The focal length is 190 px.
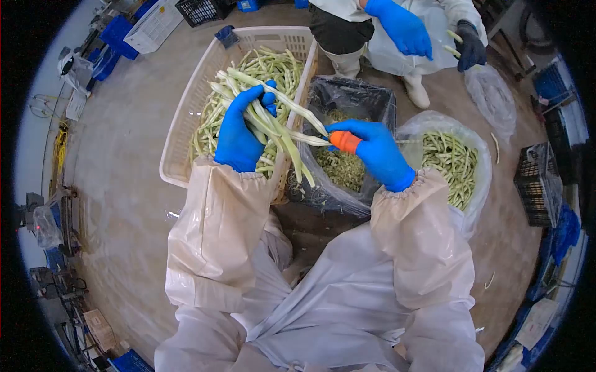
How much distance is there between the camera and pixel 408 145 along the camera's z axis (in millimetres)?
618

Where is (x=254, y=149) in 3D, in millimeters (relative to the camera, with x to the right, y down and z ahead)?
(-67, -52, 252)

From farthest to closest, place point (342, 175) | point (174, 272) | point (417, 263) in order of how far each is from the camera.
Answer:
1. point (342, 175)
2. point (417, 263)
3. point (174, 272)

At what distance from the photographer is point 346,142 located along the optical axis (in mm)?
252

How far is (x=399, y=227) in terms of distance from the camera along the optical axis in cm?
27.0

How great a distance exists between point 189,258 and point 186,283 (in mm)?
39

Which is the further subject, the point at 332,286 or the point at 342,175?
the point at 342,175

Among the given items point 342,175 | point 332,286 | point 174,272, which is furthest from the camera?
point 342,175

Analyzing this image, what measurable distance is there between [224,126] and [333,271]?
0.366m

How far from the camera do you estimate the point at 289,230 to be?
2.416 feet

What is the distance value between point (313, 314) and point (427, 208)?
0.299 meters

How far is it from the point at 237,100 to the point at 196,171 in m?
0.109

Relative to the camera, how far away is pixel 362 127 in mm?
253

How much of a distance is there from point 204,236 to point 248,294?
192mm

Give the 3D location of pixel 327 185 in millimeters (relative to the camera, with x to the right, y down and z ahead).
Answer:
(65, -6, 519)

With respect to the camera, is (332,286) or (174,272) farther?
(332,286)

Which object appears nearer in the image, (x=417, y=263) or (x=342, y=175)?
(x=417, y=263)

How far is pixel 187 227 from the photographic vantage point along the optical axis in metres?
0.225

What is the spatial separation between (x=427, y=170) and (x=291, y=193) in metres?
0.358

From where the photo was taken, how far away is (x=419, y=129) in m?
0.580

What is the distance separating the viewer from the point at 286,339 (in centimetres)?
22.8

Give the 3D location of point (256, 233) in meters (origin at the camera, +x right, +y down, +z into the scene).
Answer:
(-0.079, 0.077, 0.307)

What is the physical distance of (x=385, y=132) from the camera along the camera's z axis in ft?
0.807
